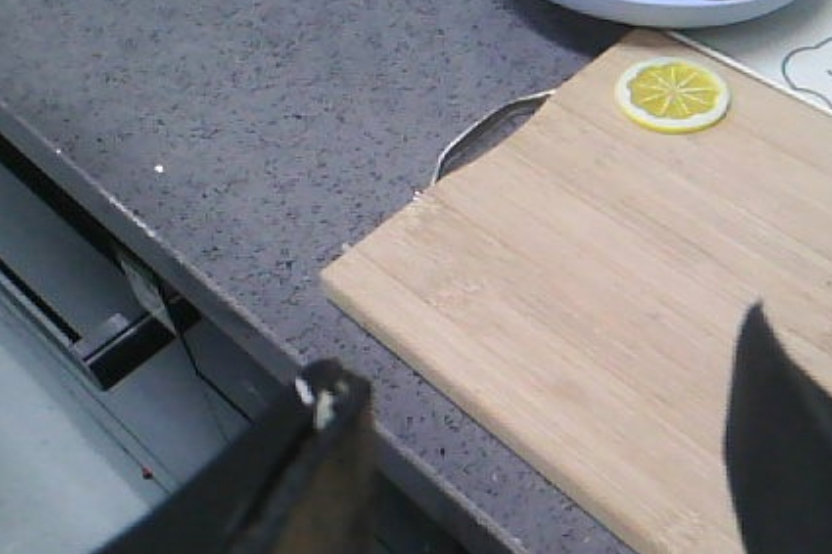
On which side should I place a label so it stays clear of the lemon located at (672,94), right or left?
left
Taking x to grow rightward, would the offset dx = x_centre - x_object for the cutting board located at (572,280) be positive or negative?
negative
Should the camera pan left to bring the cutting board located at (572,280) to the centre of the shot?
no
If grasping right here misses the lemon located at (672,94), should the retry be further to the right or left in the camera view?
right
